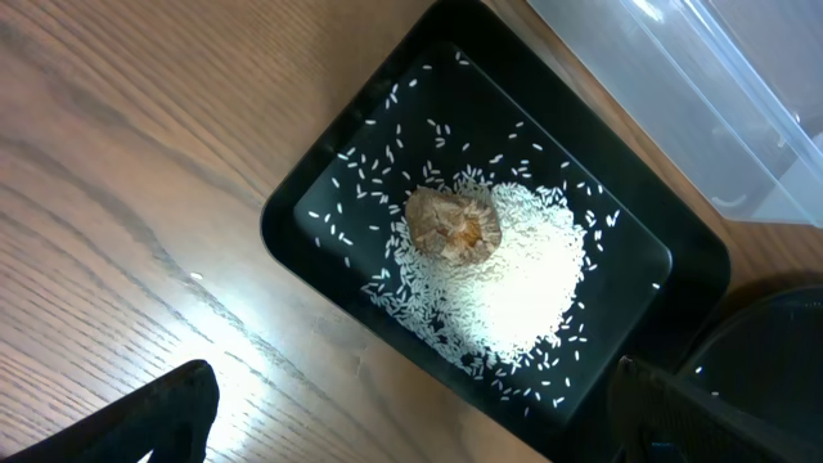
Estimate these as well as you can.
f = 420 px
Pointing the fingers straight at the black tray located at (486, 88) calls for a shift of 0.049 meters right and 0.035 meters up.
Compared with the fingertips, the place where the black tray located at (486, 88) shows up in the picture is higher.
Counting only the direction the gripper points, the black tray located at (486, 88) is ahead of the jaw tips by 0.227 meters.
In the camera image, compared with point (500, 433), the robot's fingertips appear higher.
